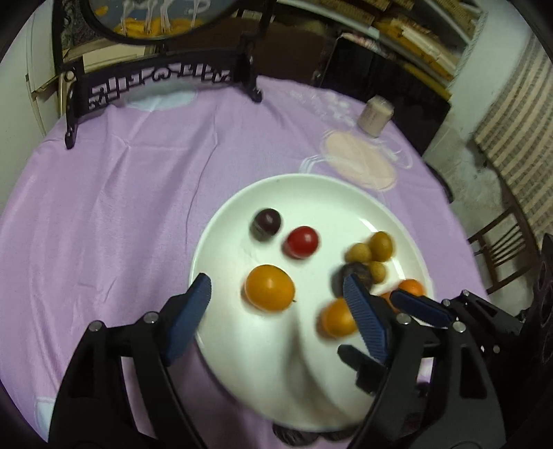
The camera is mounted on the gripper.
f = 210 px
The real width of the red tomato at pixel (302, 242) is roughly 0.029 meters.
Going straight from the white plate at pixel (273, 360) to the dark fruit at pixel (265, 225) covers 0.118 meters.
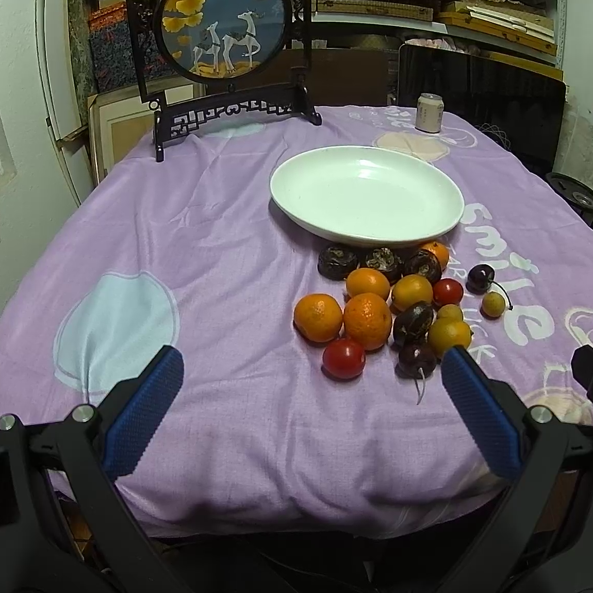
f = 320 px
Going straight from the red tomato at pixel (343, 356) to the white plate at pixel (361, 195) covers 0.267 meters.
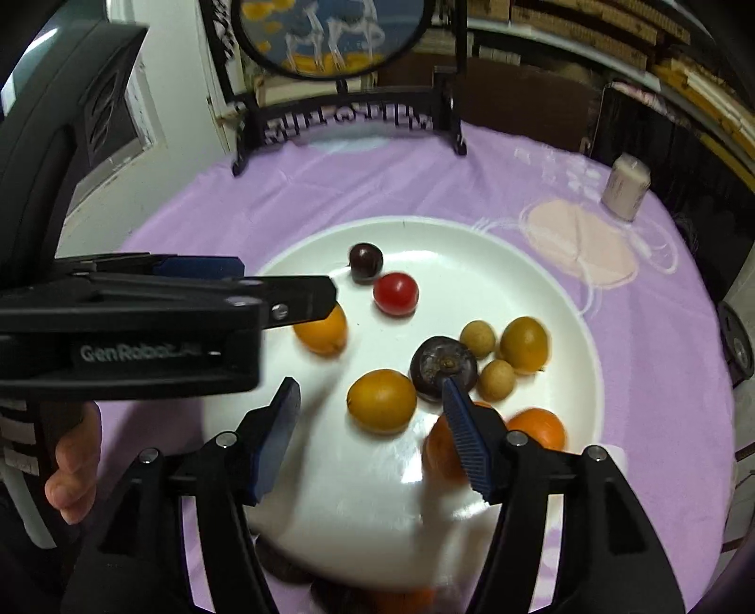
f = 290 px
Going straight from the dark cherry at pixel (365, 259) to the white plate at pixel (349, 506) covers 0.167 meters.
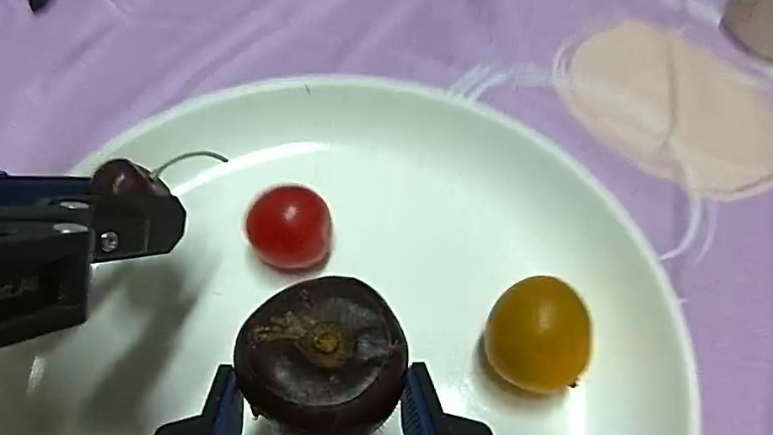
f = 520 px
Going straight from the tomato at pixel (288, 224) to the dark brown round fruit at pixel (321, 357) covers 0.078 meters.
